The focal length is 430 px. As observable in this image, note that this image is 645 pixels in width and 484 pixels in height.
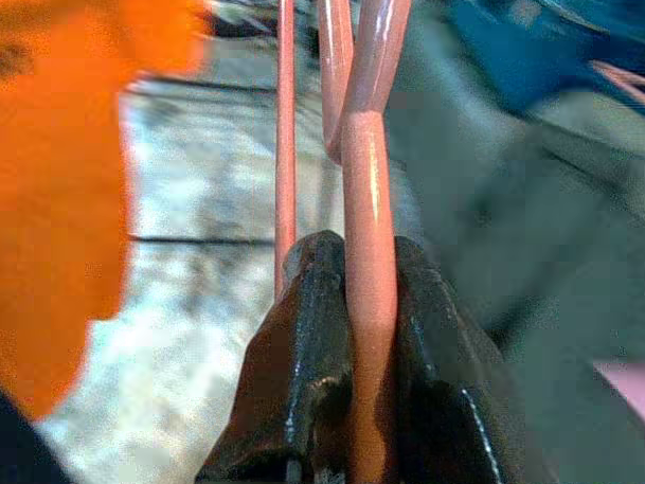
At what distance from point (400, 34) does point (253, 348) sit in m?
0.059

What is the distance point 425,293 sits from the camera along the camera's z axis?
0.069 meters

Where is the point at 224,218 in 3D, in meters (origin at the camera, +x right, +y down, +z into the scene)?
(-0.252, -0.060, 1.095)

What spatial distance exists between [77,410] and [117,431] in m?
0.081

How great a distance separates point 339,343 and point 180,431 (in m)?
0.804

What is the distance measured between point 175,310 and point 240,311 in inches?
5.40

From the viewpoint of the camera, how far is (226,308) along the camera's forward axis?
924mm

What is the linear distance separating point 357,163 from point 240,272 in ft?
3.086

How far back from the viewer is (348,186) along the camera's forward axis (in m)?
0.075

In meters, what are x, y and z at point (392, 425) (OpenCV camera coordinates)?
(0.011, 0.027, 0.064)

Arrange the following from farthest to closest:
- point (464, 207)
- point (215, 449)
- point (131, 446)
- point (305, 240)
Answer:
point (464, 207) → point (131, 446) → point (305, 240) → point (215, 449)

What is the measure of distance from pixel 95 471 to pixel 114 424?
0.248ft

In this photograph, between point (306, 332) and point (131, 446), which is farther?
point (131, 446)

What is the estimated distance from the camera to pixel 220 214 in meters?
1.105

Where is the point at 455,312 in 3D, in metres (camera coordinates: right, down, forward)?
(0.021, 0.011, 0.065)

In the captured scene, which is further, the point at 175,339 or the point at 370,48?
the point at 175,339

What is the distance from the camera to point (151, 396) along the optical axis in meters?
0.782

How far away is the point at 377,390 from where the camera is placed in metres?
0.065

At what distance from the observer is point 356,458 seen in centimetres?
6.3

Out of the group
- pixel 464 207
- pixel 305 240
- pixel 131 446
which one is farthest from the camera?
pixel 464 207

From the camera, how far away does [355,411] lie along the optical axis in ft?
0.209

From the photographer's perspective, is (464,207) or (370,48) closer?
(370,48)

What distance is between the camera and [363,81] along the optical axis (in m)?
0.076
